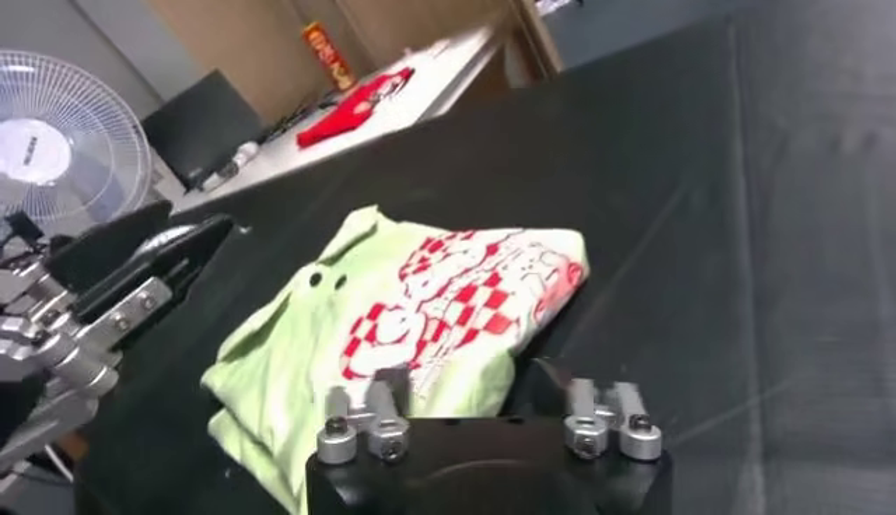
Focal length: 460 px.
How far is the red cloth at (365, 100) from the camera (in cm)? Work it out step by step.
True size: about 28.9 cm
Edges: (307, 146), (409, 67)
Size in pixels = sqrt((409 - 307)^2 + (146 - 67)^2) = 129 px
Depth = focal length * true size / size in pixels = 460 * 28.9 / 129 = 103.1 cm
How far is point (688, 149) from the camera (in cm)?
31.9
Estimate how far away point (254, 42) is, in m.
1.760
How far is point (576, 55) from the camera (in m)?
3.041
